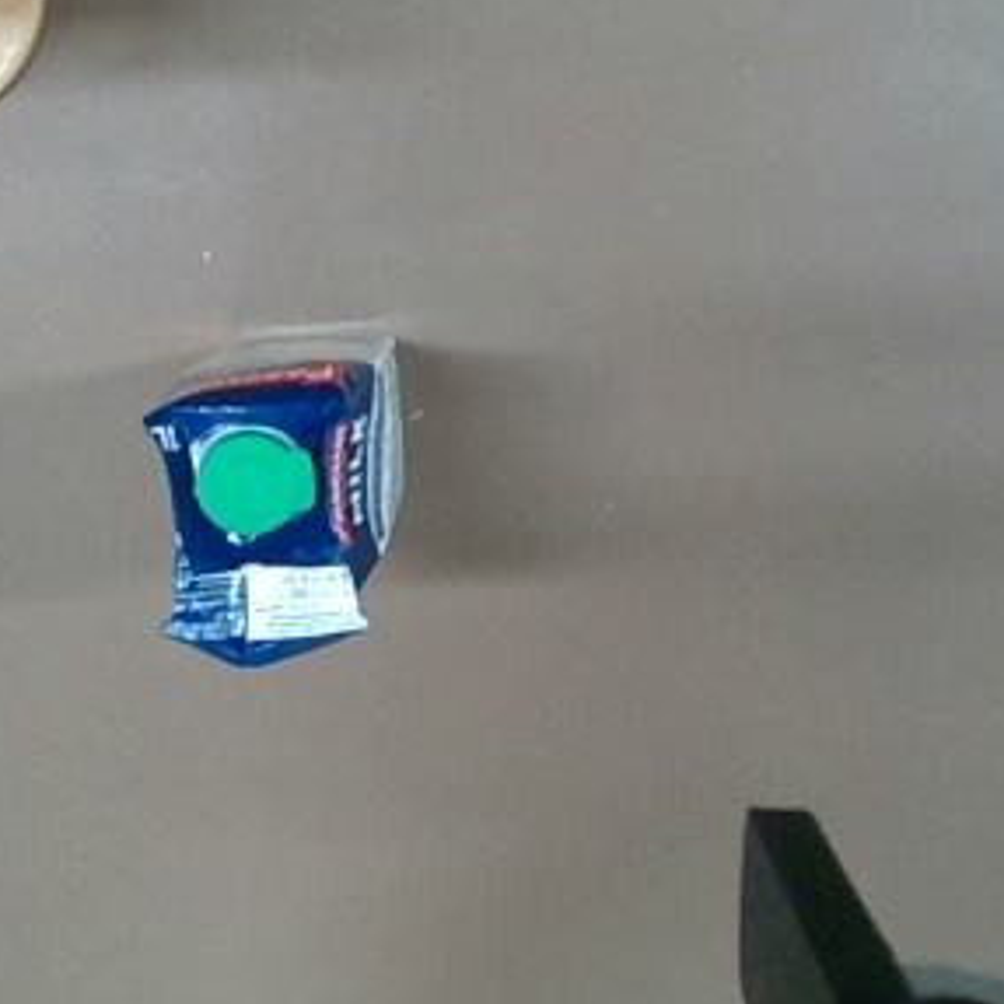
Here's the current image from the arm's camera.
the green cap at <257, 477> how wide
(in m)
roughly 0.035 m

